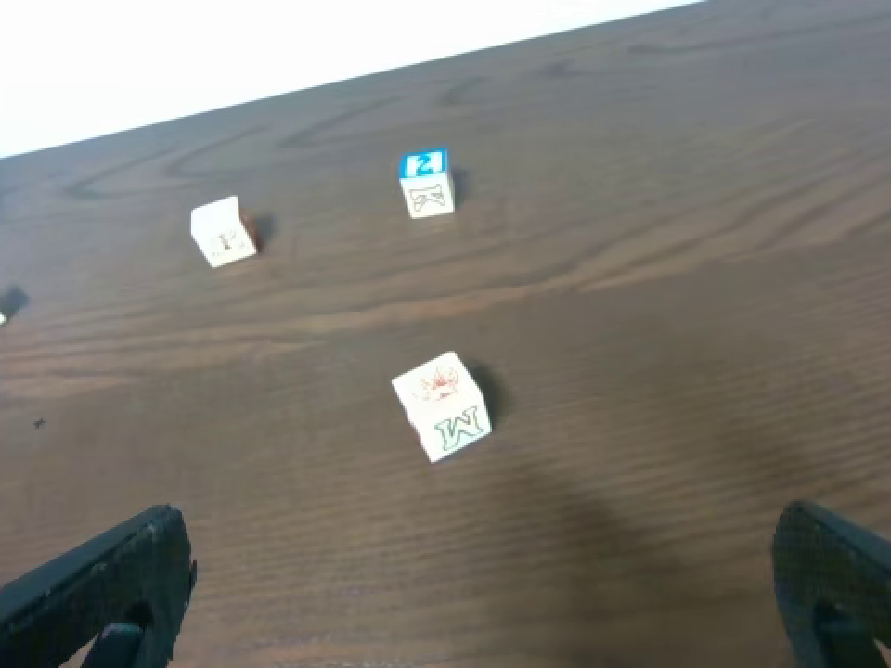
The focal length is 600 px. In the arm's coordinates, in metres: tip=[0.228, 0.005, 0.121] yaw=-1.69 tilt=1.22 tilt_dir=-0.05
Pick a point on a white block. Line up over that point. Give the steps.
White block: at (439, 392)
Spot straight below the gripper: below the picture
Error right in the picture ≈ -0.035 m
Error up in the picture ≈ 0.120 m
Picture right, in the arm's axes = (cos(yaw), sin(yaw)) = (cos(-1.69), sin(-1.69)) = (-0.119, -0.993)
Picture up, in the arm's axes = (-sin(yaw), cos(yaw)) = (0.993, -0.119)
Move = error right * picture right + error up * picture up = -0.035 * (-0.119, -0.993) + 0.120 * (0.993, -0.119) = (0.123, 0.020) m
Goal = tip + move = (0.228, 0.005) + (0.123, 0.020) = (0.351, 0.025) m
Length of the move = sqrt(0.123^2 + 0.020^2) = 0.125 m
Lined up before the move (within 0.02 m)? 0.125 >= 0.02, so no
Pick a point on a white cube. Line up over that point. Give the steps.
White cube: at (221, 232)
Spot straight below the gripper: below the picture
Error right in the picture ≈ -0.181 m
Error up in the picture ≈ 0.266 m
Picture right, in the arm's axes = (cos(yaw), sin(yaw)) = (cos(-1.69), sin(-1.69)) = (-0.119, -0.993)
Picture up, in the arm's axes = (-sin(yaw), cos(yaw)) = (0.993, -0.119)
Move = error right * picture right + error up * picture up = -0.181 * (-0.119, -0.993) + 0.266 * (0.993, -0.119) = (0.286, 0.148) m
Goal = tip + move = (0.228, 0.005) + (0.286, 0.148) = (0.514, 0.153) m
Length of the move = sqrt(0.286^2 + 0.148^2) = 0.322 m
Lined up before the move (within 0.02 m)? 0.322 >= 0.02, so no
